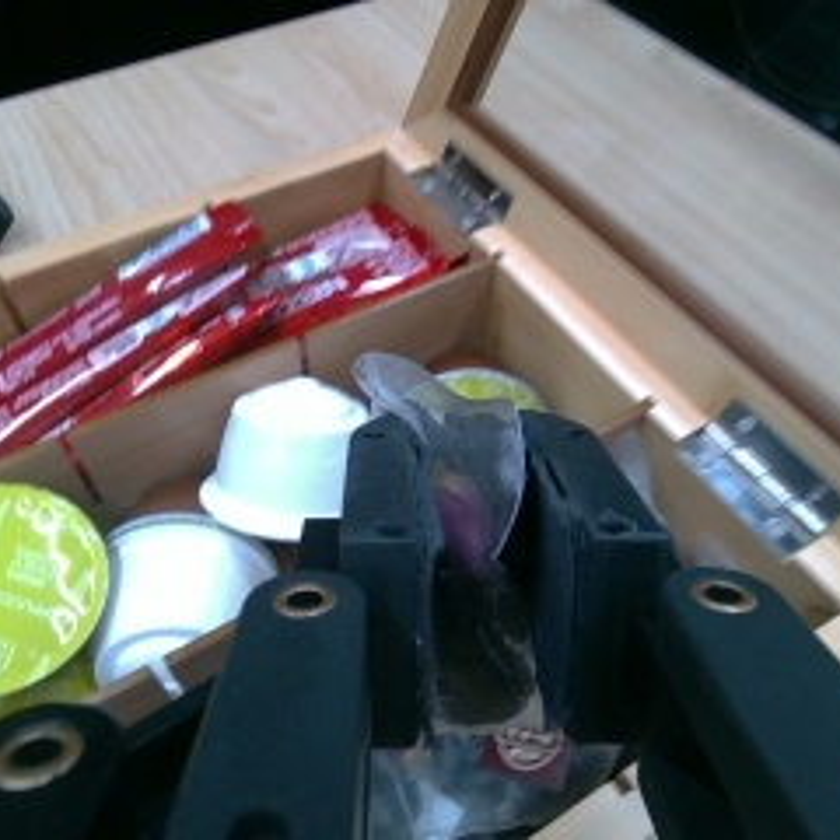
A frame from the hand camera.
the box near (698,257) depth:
8.6 inches
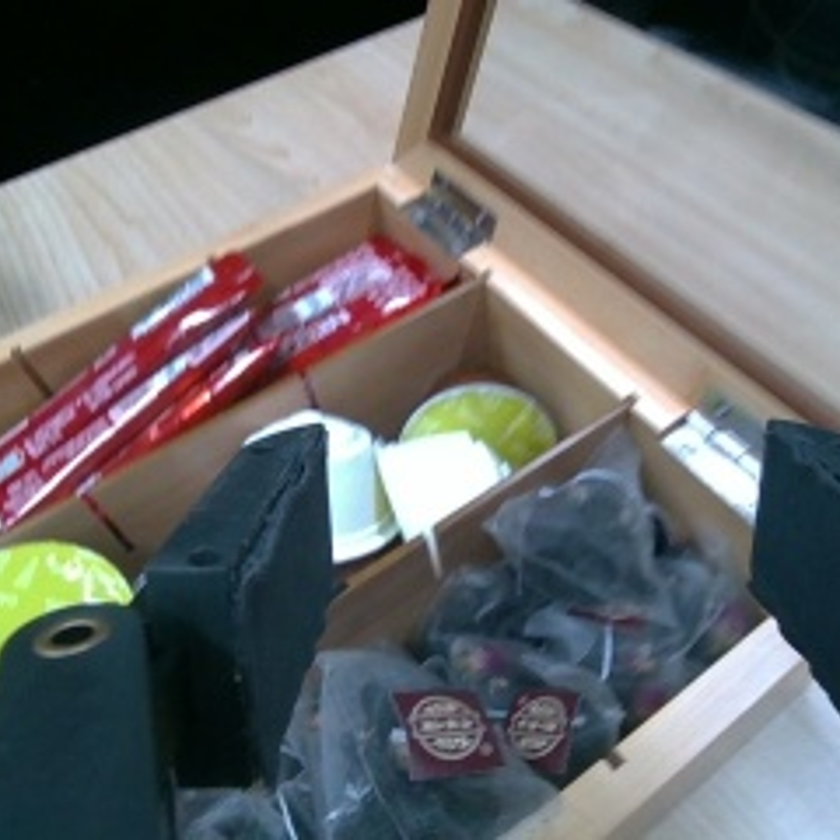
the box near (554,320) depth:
9.3 inches
